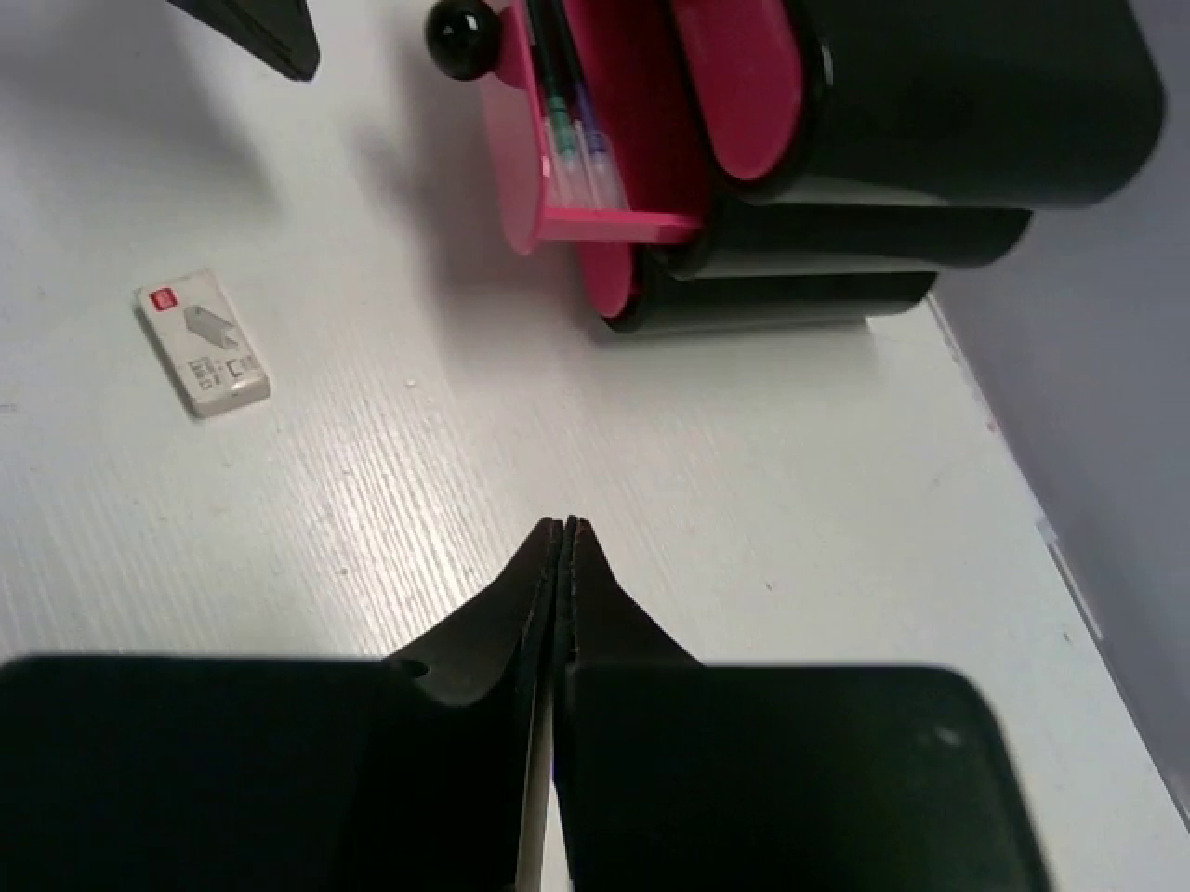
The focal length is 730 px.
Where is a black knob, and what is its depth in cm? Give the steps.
Pixel: (469, 56)
Edge pixels: (426, 40), (501, 40)
Size in pixels = 501 − 426 = 75 px
Actual size ≈ 2.8 cm
Depth = focal length × actual size ÷ size in pixels = 730 × 2.8 ÷ 75 = 27.3 cm
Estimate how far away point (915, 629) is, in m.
0.411
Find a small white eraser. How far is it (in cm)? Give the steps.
Pixel: (209, 352)
Edge pixels: (173, 281), (236, 408)
Size in pixels = √((236 − 173)² + (408 − 281)²) = 142 px
Actual size ≈ 5.7 cm
Depth = focal length × actual size ÷ size in pixels = 730 × 5.7 ÷ 142 = 29.3 cm
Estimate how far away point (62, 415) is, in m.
0.279
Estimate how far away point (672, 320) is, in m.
0.356
